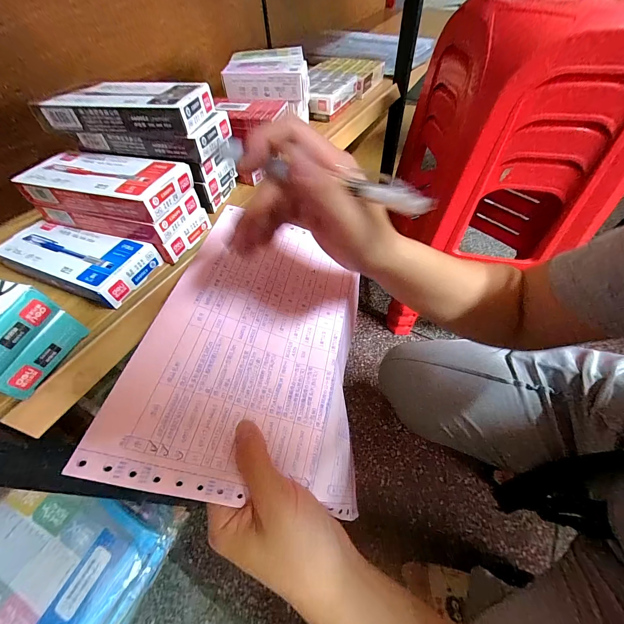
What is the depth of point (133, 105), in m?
0.267
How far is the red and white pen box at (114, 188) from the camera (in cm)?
28.3
